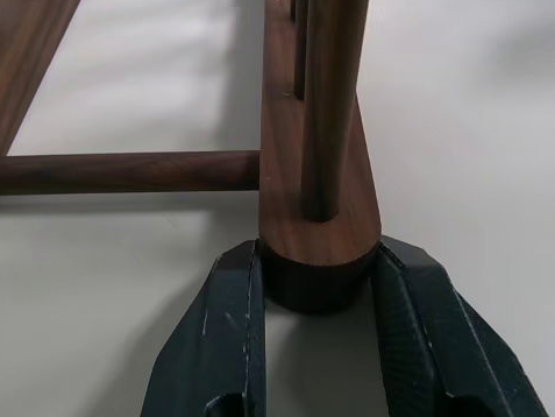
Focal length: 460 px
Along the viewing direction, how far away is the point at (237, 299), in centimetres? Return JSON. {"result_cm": 7.3}
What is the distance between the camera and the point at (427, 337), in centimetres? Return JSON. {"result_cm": 6.6}
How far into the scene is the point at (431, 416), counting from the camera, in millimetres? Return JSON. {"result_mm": 62}
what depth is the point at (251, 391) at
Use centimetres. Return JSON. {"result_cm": 6.3}
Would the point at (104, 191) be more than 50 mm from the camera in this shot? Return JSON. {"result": true}
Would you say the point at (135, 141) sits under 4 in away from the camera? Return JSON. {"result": false}
